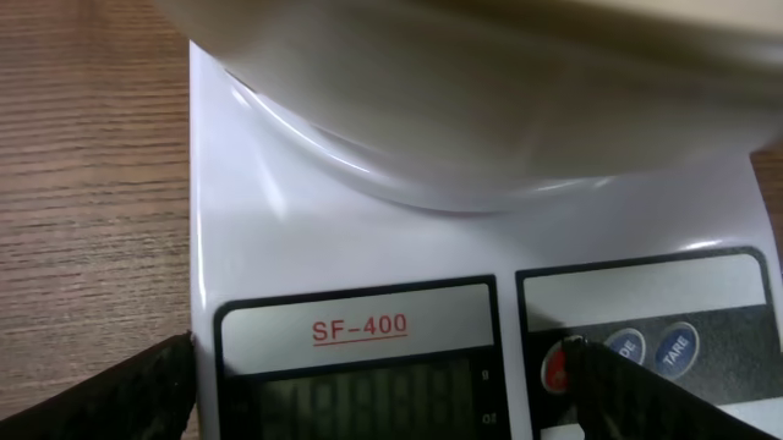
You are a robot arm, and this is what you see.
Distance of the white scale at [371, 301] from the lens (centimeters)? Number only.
9.4

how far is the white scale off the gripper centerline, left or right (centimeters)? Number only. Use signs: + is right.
-0.4

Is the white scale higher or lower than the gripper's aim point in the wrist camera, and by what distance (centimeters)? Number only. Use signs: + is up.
1.4

